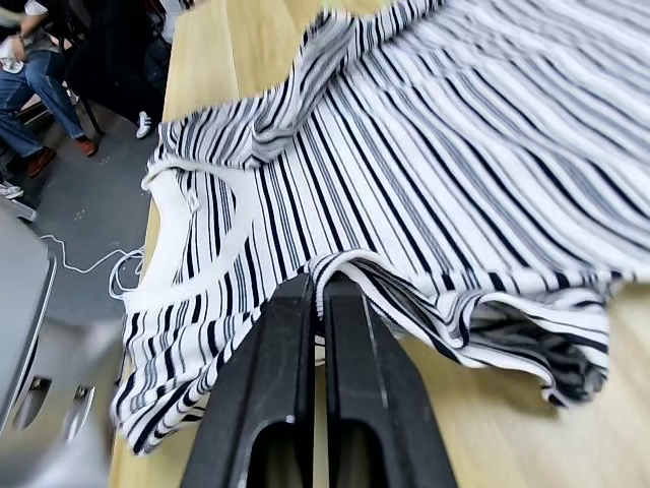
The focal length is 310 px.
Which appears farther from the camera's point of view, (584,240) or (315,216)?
(315,216)

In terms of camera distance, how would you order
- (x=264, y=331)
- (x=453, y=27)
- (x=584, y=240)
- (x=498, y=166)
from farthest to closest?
(x=453, y=27) > (x=498, y=166) > (x=584, y=240) > (x=264, y=331)

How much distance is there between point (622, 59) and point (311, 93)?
0.20 meters

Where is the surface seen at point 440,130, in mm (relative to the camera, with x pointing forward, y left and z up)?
(197, -74, 83)

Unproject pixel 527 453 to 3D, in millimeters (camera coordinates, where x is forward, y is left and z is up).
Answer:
(106, -70, -66)

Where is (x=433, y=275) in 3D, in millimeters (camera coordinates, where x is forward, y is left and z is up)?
(146, -51, -6)

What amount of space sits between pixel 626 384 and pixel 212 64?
1.552ft

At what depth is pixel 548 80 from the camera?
0.19 meters

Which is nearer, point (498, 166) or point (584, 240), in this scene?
point (584, 240)

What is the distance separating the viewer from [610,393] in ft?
0.35

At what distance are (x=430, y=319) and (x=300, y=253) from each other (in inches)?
3.46

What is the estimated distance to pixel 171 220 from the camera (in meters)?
0.23

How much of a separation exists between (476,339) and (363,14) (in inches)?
13.60

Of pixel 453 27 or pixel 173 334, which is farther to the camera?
pixel 453 27

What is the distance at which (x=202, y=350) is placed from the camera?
0.15 meters

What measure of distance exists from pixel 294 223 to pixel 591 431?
6.56 inches

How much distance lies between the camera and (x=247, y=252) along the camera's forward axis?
0.20m

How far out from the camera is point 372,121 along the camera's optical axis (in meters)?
0.23

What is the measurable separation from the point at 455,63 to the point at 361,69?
7.7cm

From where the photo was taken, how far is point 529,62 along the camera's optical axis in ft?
0.66

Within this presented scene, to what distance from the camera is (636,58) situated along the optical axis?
0.565ft

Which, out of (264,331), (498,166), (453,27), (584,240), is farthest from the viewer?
(453,27)

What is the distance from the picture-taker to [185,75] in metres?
0.40
